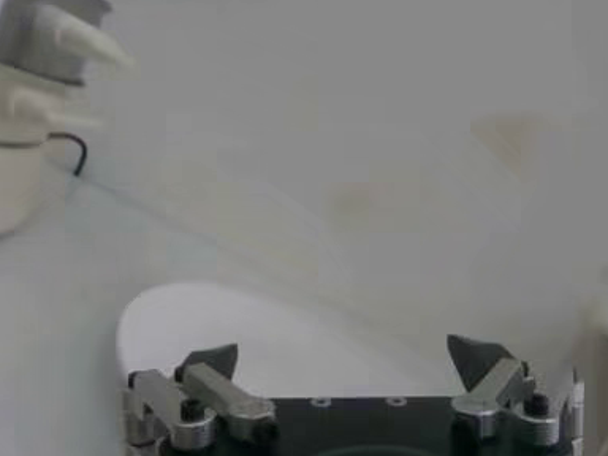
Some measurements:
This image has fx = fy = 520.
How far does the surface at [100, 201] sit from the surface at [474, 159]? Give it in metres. 0.501
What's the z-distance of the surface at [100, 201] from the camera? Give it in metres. 0.690
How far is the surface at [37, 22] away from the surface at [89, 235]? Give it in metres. 0.256
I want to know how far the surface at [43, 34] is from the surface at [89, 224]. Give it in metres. 0.270
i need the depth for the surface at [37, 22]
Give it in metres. 0.365
